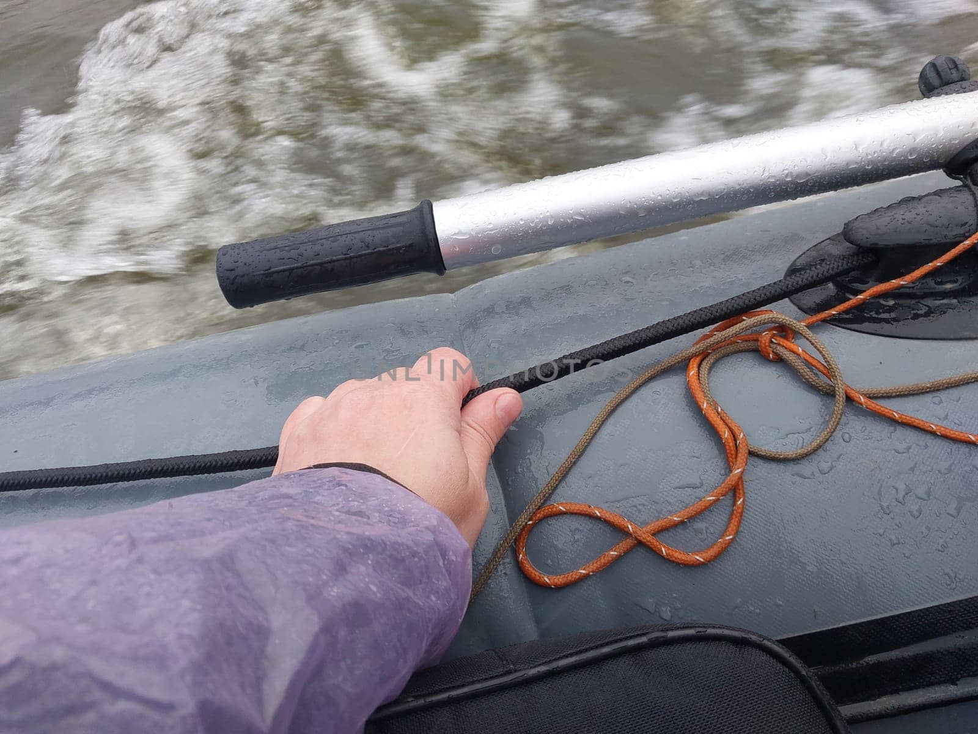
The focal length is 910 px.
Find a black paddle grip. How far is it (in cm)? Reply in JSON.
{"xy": [330, 257], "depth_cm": 48.7}
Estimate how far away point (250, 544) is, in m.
0.312
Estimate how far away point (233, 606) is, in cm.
29.3
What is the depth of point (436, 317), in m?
0.545
